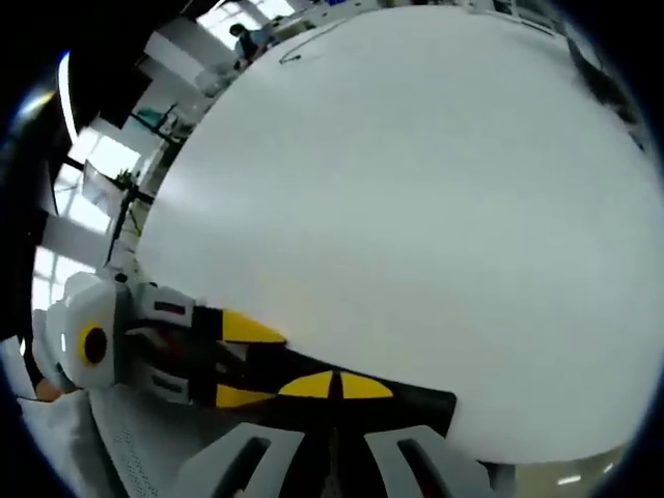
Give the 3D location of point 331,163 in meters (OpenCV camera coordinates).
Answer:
(-0.002, -0.098, 0.191)

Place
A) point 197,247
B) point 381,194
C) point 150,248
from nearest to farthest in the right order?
point 381,194 < point 197,247 < point 150,248

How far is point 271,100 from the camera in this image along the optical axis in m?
0.31

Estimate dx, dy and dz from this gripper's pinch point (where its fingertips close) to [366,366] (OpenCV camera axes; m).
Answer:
(0.010, 0.009, 0.003)

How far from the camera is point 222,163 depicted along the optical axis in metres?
0.31

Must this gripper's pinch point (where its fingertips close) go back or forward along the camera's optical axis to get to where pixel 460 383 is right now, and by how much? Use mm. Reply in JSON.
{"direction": "back", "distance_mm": 26}

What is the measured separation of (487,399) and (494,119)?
225 mm

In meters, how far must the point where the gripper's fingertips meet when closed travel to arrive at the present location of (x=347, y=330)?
0.02

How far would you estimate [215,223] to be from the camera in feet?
0.85

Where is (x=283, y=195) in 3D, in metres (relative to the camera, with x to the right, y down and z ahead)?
(-0.050, -0.072, 0.207)

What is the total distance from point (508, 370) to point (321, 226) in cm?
17.3

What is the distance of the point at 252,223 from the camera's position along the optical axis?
21.8cm

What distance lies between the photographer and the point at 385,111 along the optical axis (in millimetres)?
182

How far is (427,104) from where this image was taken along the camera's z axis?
0.16 m

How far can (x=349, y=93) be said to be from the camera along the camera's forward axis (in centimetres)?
21.7

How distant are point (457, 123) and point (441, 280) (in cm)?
14.5

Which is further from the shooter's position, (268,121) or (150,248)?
(150,248)

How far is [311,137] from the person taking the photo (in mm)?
217

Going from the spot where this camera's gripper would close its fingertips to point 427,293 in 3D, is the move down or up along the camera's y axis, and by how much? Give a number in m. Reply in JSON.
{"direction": "up", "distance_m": 0.039}

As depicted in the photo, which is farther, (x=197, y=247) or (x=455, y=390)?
(x=197, y=247)

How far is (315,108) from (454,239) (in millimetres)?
244

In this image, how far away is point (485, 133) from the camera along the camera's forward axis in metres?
0.13

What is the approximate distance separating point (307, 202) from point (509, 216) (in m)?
0.17

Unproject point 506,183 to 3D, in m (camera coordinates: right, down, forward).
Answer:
(0.126, -0.062, 0.115)

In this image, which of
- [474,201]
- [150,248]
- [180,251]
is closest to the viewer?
[474,201]

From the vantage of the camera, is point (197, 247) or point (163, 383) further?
point (197, 247)

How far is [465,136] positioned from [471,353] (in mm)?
168
